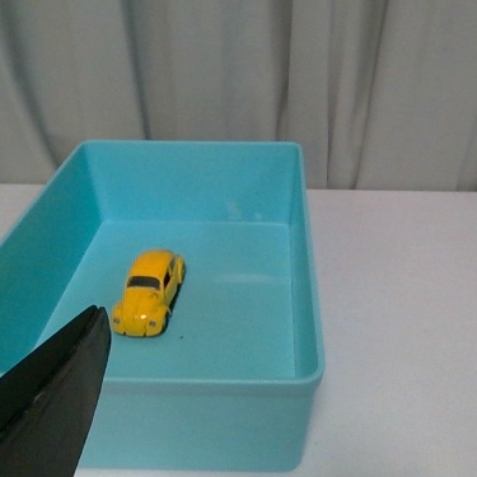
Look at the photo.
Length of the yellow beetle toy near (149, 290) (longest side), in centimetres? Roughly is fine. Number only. 8
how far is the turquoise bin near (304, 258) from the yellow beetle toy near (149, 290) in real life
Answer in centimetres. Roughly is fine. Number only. 14
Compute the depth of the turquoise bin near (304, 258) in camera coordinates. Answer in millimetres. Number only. 372
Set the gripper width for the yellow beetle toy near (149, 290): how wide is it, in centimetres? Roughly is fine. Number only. 4
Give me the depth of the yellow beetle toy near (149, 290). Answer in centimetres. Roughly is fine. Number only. 42
